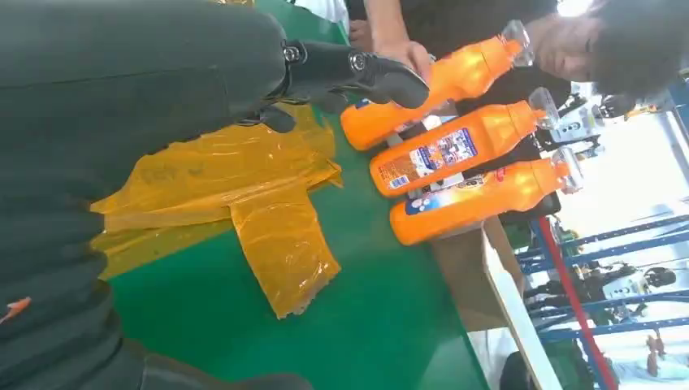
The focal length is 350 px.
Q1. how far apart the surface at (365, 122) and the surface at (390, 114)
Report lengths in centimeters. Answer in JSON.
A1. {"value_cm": 4.5}

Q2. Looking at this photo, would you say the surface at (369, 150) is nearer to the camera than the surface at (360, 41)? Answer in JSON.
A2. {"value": true}

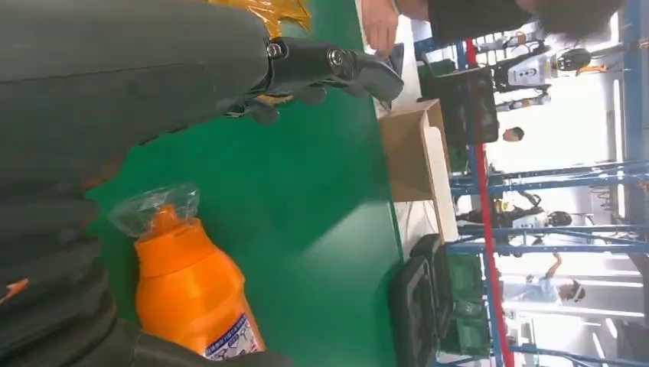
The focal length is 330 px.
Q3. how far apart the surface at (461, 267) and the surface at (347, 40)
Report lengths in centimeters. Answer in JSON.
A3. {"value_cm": 245.4}

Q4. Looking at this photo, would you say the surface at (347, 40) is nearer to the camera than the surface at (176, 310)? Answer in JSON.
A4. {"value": false}

